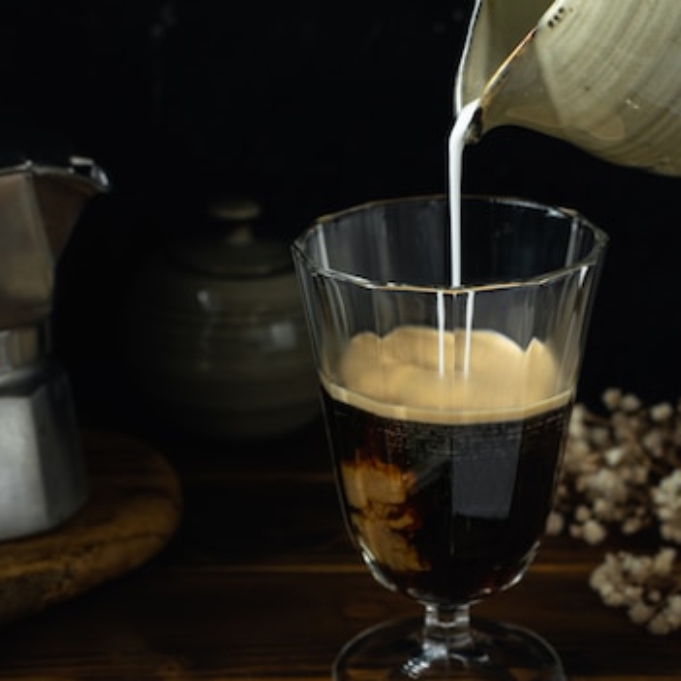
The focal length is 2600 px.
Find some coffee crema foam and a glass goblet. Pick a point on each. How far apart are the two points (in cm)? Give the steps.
Coffee crema foam: pixel (447, 376), depth ≈ 71.0 cm
Glass goblet: pixel (447, 438), depth ≈ 70.9 cm
Offset across the image ≈ 1.7 cm
Depth offset = 71.0 - 70.9 = 0.1 cm
Distance = √(offset across the image² + depth offset²) = √(1.7² + 0.1²) = 1.7 cm
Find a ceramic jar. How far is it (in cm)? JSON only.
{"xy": [223, 331], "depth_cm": 89.7}
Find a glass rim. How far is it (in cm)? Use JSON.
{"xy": [444, 202], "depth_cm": 76.0}
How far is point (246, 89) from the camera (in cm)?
92.3
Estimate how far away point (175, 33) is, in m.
0.913
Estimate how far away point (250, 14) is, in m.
0.909
